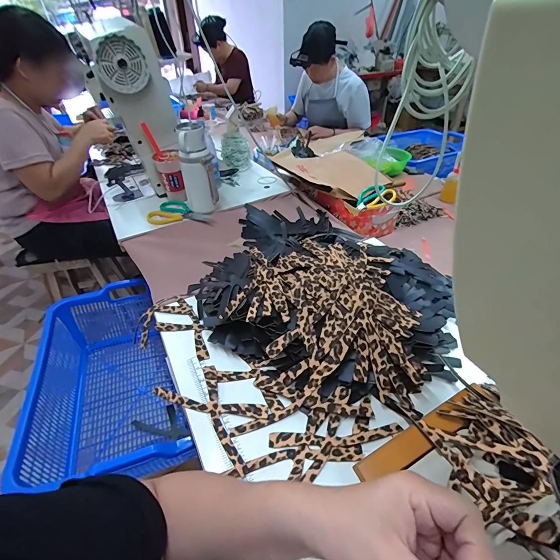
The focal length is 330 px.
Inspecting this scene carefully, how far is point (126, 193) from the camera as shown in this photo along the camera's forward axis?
102.1 cm

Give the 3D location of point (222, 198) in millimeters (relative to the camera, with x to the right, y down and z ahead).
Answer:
(-171, -243, 969)

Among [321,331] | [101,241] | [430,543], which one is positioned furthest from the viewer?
[101,241]

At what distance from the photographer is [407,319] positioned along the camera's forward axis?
1.624 feet

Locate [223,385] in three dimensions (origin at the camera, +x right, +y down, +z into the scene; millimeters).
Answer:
(-83, 155, 480)

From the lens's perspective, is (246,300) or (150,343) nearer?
(246,300)

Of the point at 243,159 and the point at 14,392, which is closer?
the point at 243,159

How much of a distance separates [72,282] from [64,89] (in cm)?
102.5

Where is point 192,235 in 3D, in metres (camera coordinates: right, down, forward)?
(-0.225, -0.113, 0.837)

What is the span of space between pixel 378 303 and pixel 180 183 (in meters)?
0.675

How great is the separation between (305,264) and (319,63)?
148.3 cm

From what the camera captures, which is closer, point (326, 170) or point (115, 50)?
point (115, 50)

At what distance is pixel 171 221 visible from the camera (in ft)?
2.861

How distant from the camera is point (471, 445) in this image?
369mm

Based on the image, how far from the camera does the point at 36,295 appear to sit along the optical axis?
184.7 centimetres

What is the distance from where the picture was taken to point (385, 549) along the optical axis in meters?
0.195

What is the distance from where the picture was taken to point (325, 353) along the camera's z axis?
0.462 m

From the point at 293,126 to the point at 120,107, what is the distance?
1253mm

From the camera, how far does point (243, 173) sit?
1130mm

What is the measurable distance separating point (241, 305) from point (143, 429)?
0.481 metres

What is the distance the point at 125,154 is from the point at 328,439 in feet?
4.493

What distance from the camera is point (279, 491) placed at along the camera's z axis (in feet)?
0.833

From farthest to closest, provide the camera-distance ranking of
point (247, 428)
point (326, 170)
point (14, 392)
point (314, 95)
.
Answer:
point (314, 95)
point (14, 392)
point (326, 170)
point (247, 428)
